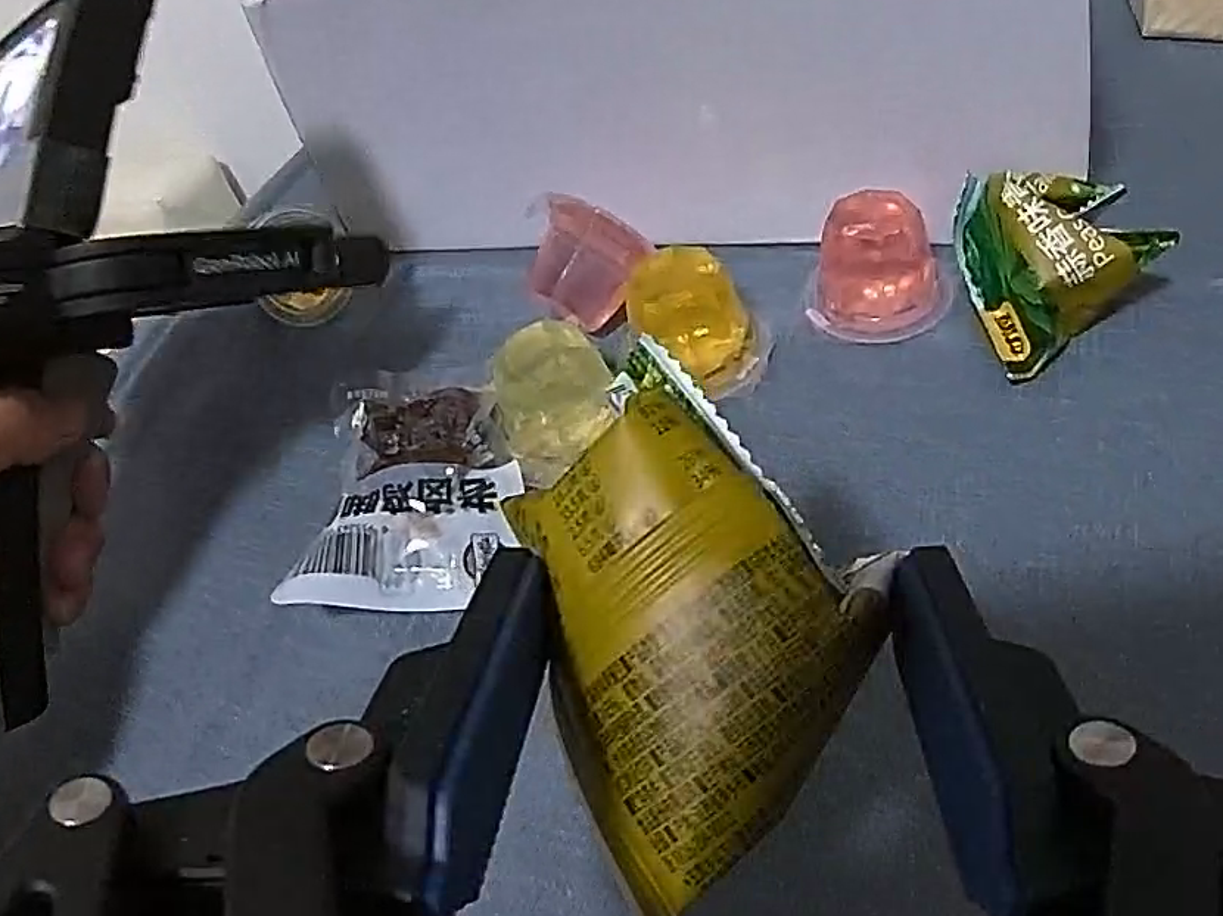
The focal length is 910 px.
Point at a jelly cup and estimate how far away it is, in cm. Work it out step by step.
Pixel: (880, 287)
Edges: (868, 342), (901, 194)
Span in pixels = √((901 − 868)² + (342 − 194)²) = 152 px
Physical span ≈ 4.5 cm
Depth = focal length × physical span ÷ span in pixels = 910 × 4.5 ÷ 152 = 26.9 cm
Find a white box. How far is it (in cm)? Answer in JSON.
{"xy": [709, 36], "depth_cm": 25.6}
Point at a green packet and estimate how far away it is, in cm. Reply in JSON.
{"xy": [1043, 274], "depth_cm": 23.5}
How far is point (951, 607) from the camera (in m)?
0.10
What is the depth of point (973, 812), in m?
0.07
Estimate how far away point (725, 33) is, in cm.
25.4
